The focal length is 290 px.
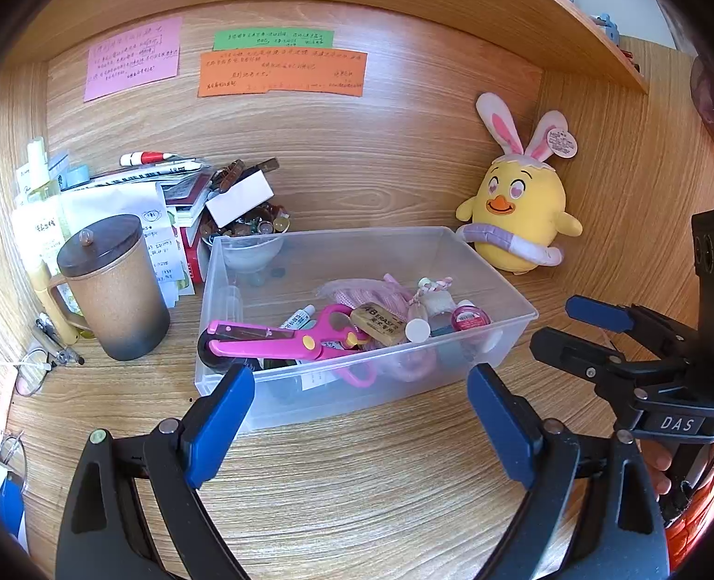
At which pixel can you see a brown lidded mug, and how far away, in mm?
[115, 286], 166 mm

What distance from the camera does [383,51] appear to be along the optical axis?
0.275m

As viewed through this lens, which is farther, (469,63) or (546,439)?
(469,63)

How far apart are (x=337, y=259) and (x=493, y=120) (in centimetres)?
32.4

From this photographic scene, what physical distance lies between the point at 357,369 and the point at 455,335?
6.9 centimetres

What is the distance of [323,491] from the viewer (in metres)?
0.155

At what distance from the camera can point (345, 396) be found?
18.6cm

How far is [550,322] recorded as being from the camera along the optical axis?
318 mm

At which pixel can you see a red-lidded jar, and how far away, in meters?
[471,316], 0.236 meters

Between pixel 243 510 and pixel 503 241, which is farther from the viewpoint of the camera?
pixel 503 241

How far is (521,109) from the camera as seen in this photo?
0.361m

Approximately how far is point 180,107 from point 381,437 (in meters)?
0.414

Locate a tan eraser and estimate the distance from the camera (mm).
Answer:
[378, 321], 207 mm

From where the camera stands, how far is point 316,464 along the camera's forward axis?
17.1cm

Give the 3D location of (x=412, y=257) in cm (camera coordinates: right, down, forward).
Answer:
(6.6, -3.9, 33.5)

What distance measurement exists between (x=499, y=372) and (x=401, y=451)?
13.2 cm

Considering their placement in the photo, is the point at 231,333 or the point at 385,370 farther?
the point at 385,370

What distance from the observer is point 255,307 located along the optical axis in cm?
28.9

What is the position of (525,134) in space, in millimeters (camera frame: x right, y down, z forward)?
(300, -278, 390)

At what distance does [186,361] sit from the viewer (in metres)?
0.223

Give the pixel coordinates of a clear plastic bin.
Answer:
(455, 249)

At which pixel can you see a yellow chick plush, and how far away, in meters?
(520, 212), 0.330 meters
